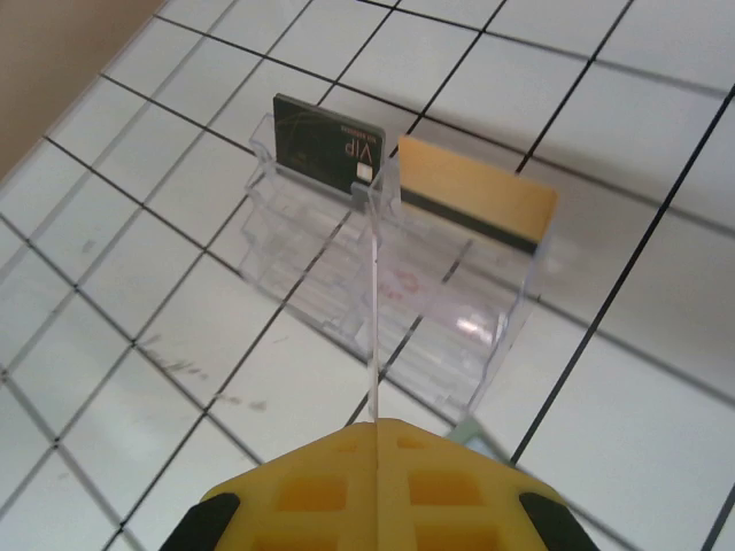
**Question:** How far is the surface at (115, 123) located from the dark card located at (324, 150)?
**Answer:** Estimated: 0.352 m.

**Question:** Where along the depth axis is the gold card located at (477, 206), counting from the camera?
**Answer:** Around 0.238 m.

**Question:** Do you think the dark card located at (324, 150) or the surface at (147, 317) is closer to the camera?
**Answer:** It looks like the dark card located at (324, 150) is nearer.

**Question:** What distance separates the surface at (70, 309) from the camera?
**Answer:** The depth is 0.421 m.

